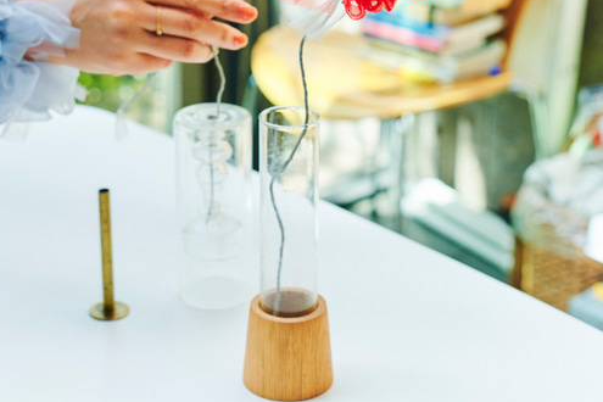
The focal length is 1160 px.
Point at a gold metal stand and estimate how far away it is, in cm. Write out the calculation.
Location: (107, 283)
Edge pixels: (104, 190), (110, 319)
Size in pixels = √((110 − 104)² + (319 − 190)²) = 129 px
Real size ≈ 10.8 cm
Distance from the camera = focal length × real size ÷ size in pixels = 1160 × 10.8 ÷ 129 = 97.1 cm
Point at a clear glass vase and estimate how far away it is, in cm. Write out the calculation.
Location: (289, 211)
Edge pixels: (289, 106), (289, 316)
Size in pixels = 316 − 106 = 210 px
Real size ≈ 15.7 cm
Distance from the camera = focal length × real size ÷ size in pixels = 1160 × 15.7 ÷ 210 = 86.7 cm
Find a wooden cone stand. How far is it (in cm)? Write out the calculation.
Location: (288, 355)
Edge pixels: (284, 401), (290, 318)
Size in pixels = √((290 − 284)² + (401 − 318)²) = 83 px
Real size ≈ 6.2 cm
Distance from the camera = focal length × real size ÷ size in pixels = 1160 × 6.2 ÷ 83 = 86.7 cm
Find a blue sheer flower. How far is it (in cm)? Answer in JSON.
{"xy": [1, 34], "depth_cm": 98.3}
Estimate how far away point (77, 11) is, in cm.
99.7
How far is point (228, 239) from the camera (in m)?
1.000
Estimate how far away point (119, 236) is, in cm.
109.4
